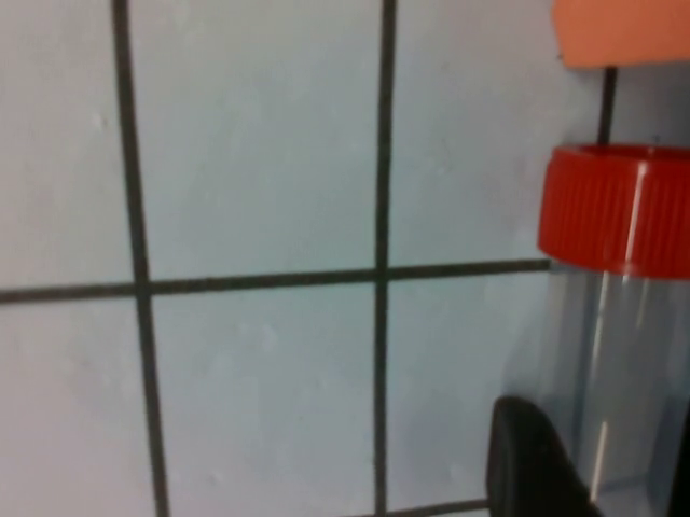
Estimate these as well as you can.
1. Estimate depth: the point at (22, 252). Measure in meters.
0.12 m
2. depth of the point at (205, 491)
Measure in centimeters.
14 cm
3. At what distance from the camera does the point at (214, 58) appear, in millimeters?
117 mm
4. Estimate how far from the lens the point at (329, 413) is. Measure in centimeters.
14 cm
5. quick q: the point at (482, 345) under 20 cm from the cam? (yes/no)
yes
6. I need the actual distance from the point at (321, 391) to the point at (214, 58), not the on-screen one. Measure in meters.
0.07 m
